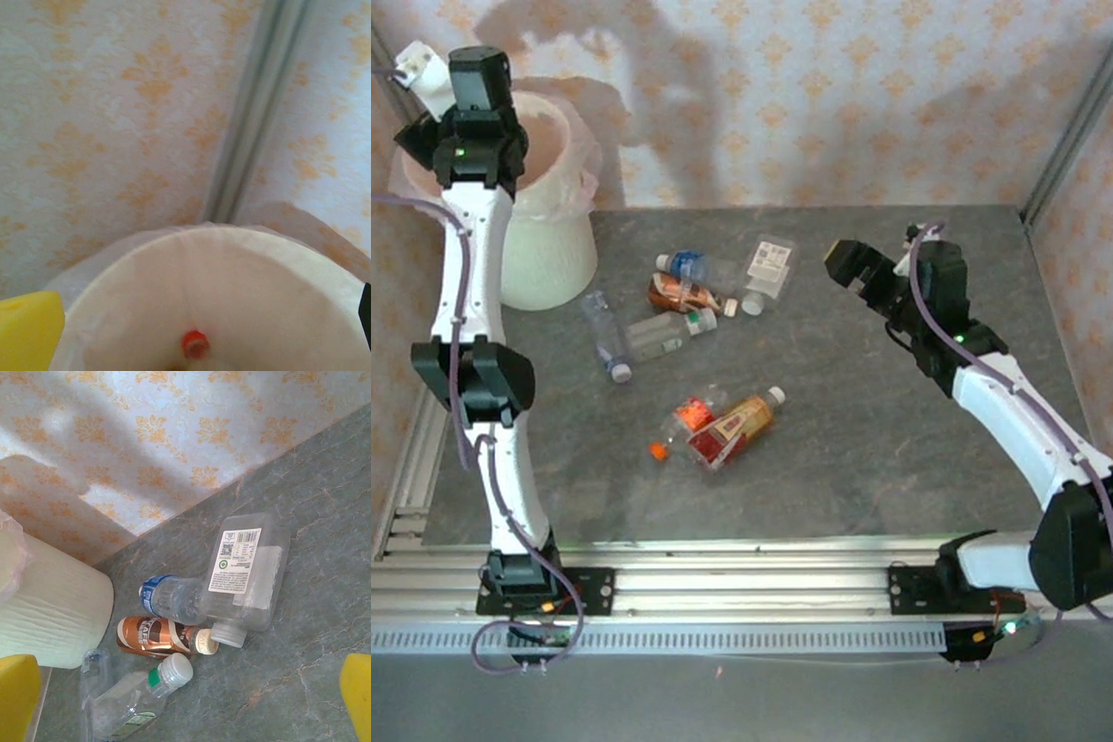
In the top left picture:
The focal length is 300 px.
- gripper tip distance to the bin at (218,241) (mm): 174
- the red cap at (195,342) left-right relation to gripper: left
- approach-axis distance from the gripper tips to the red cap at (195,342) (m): 0.161
